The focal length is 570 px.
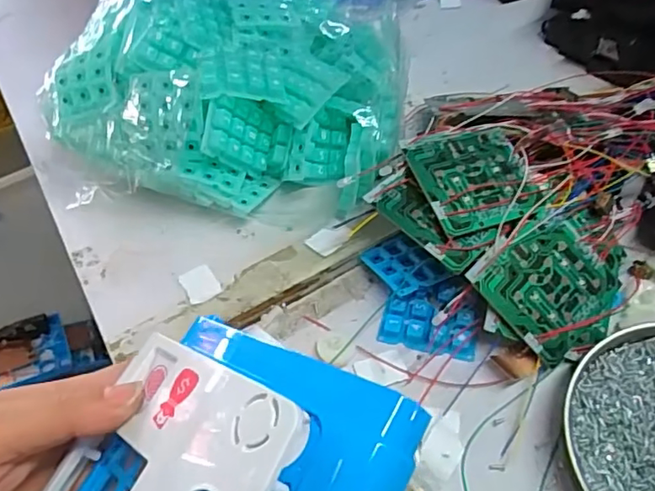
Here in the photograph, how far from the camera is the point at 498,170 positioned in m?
0.36

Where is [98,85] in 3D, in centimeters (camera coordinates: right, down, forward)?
(-15.7, -10.9, 38.9)

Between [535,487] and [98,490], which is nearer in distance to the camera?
[98,490]

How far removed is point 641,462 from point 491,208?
156mm

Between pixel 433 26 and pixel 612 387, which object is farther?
pixel 433 26

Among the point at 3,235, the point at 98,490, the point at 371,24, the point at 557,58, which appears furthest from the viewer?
the point at 3,235

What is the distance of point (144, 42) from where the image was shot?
1.271 ft

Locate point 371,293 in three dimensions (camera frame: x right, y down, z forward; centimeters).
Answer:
(2.9, 3.1, 37.5)

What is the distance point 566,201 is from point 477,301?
0.09m

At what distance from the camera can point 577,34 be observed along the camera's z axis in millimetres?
502

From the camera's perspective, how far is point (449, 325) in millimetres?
348

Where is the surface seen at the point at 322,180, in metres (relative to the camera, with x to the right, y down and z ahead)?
(-0.003, -0.048, 0.423)

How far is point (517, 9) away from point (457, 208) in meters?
0.32

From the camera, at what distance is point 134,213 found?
0.42 metres

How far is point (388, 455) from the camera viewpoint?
176mm

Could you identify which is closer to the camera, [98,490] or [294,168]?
[98,490]

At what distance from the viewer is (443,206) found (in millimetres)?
339

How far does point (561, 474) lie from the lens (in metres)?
0.30

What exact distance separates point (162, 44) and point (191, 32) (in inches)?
0.95

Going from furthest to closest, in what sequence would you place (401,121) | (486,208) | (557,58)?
(557,58), (401,121), (486,208)

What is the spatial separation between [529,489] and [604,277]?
133 millimetres

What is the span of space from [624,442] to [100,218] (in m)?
0.36

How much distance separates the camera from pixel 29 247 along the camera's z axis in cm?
94.0
